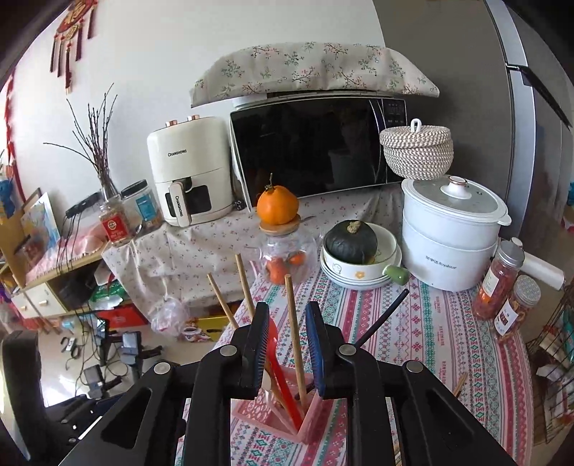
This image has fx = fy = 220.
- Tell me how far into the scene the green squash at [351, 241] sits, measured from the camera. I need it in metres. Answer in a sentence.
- The distance from the camera to the green squash at [351, 241] is 0.391 metres.
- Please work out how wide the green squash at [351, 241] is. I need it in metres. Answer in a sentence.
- For the green squash at [351, 241], the width is 0.105 metres.
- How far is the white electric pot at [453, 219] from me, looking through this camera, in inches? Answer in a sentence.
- Seen from the camera, the white electric pot at [453, 219] lies at a depth of 10.8 inches.
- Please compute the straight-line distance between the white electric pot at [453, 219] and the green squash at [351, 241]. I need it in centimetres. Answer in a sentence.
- The distance from the white electric pot at [453, 219] to the green squash at [351, 241] is 18.8 centimetres.
